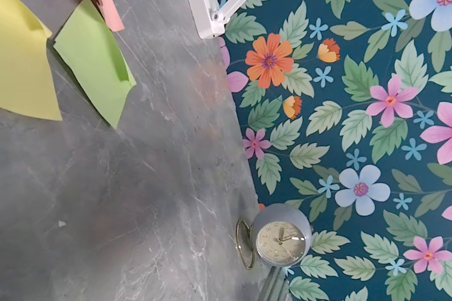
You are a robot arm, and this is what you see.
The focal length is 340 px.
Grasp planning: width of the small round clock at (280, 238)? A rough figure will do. About 9 centimetres.
